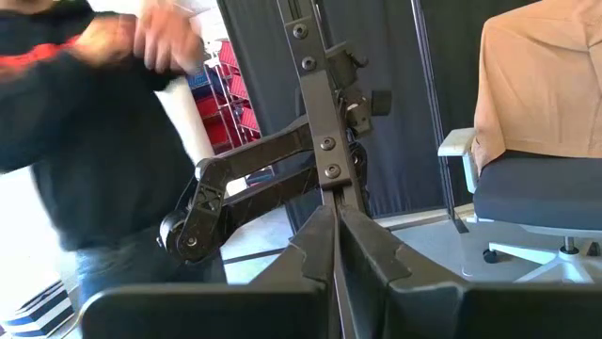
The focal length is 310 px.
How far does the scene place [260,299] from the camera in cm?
3.4

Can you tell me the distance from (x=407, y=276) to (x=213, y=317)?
0.129 ft

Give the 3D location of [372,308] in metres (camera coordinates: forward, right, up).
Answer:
(0.069, 0.017, -0.032)

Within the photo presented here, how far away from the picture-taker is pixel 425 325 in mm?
45

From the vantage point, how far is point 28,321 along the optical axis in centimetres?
211.5

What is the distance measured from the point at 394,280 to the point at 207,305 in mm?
38

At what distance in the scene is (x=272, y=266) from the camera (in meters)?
0.06

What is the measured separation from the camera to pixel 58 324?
224.9 cm

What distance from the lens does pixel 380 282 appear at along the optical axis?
0.06 meters

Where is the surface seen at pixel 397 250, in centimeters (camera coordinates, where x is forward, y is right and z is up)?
(6.9, 2.2, -1.9)

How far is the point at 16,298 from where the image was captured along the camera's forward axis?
2103 mm

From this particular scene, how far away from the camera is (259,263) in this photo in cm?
199.9

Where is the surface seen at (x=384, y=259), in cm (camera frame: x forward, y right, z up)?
(6.6, 1.8, -2.0)

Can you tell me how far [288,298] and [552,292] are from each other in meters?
0.03

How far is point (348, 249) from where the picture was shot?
8.7 centimetres

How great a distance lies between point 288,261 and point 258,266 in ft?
6.62
